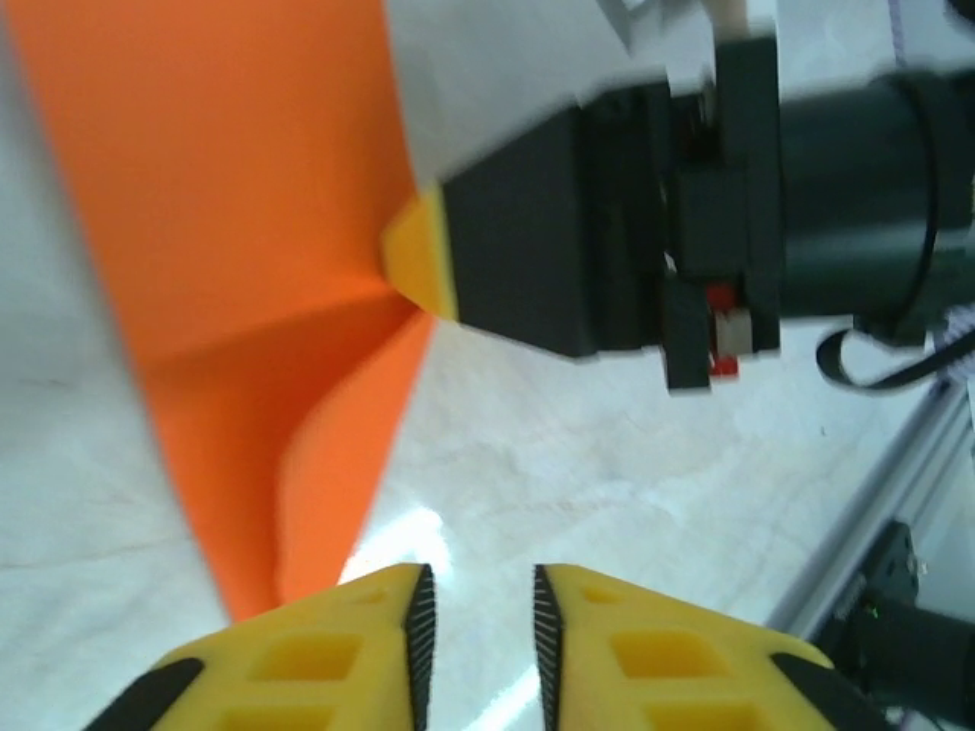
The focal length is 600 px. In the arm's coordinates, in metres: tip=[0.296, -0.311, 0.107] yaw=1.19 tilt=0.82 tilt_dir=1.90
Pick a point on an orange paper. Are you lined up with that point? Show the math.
Orange paper: at (224, 133)
Going straight down, the gripper lands at: (275, 509)
Offset right in the image ≈ -0.015 m
Offset up in the image ≈ 0.097 m
Image right, in the arm's axes = (cos(yaw), sin(yaw)) = (cos(1.19), sin(1.19)) = (0.372, 0.928)
Image up, in the arm's axes = (-sin(yaw), cos(yaw)) = (-0.928, 0.372)
Move = offset right × image right + offset up × image up = -0.015 × (0.372, 0.928) + 0.097 × (-0.928, 0.372) = (-0.096, 0.022) m
New position = tip + move = (0.296, -0.311) + (-0.096, 0.022) = (0.200, -0.289) m
Length of the move = √((-0.096)² + 0.022²) = 0.098 m
Lined up (within 0.02 m)? 0.098 ≥ 0.02, so no
